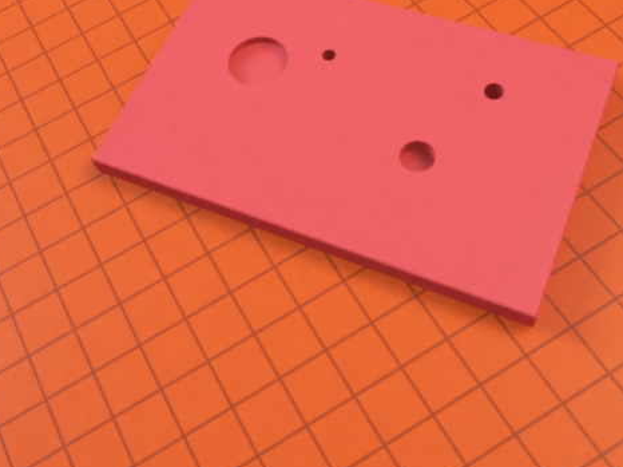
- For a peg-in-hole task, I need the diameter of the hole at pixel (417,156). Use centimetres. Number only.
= 1
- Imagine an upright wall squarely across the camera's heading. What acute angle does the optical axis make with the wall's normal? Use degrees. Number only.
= 64
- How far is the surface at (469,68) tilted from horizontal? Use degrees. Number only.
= 0
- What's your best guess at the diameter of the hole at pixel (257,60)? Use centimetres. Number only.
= 2
